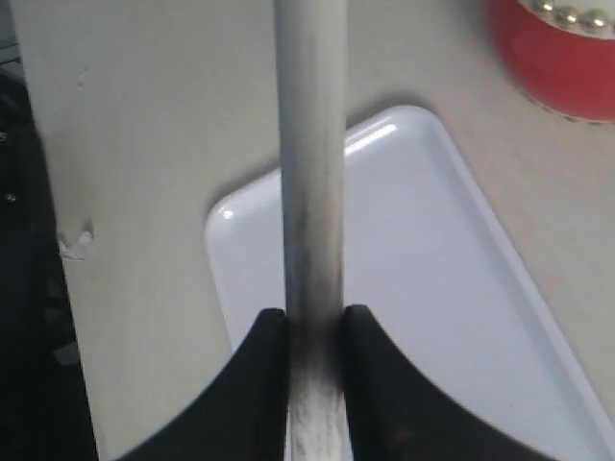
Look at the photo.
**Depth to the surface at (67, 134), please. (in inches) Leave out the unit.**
18.4

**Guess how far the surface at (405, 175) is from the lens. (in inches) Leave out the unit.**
12.8

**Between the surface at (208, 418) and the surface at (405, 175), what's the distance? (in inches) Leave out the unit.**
10.7

